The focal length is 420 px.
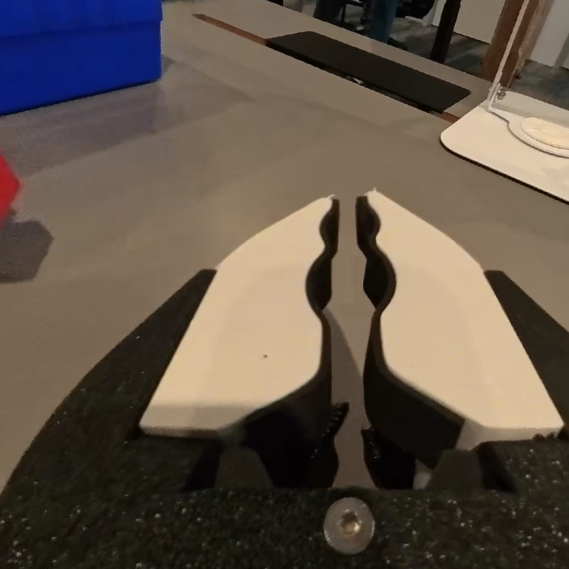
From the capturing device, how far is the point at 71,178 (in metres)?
0.280

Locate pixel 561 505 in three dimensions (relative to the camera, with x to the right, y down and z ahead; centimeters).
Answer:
(3.6, 2.8, 5.2)

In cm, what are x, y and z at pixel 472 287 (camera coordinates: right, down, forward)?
(4.0, 0.0, 8.3)

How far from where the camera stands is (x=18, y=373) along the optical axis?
189mm

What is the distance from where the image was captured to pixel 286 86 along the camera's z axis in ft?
1.363

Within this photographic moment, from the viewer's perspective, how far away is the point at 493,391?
65 mm

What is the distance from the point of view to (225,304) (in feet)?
0.290

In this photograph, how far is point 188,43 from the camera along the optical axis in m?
0.475

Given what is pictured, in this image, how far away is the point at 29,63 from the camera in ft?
1.026

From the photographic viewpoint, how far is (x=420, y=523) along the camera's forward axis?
50 millimetres

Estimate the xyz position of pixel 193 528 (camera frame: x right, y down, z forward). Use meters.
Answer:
(-0.009, 0.027, 0.054)

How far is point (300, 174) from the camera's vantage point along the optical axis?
11.88 inches
